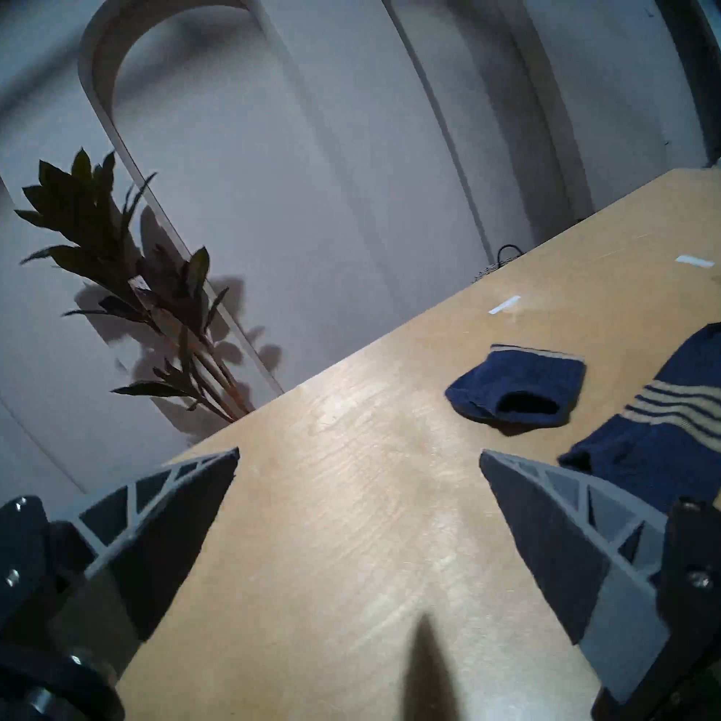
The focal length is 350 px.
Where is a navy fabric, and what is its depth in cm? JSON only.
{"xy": [530, 386], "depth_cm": 25.6}
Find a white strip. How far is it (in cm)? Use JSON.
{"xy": [704, 391], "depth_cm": 19.8}
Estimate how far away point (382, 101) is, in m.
1.444
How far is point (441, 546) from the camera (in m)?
0.221
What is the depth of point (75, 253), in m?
1.087
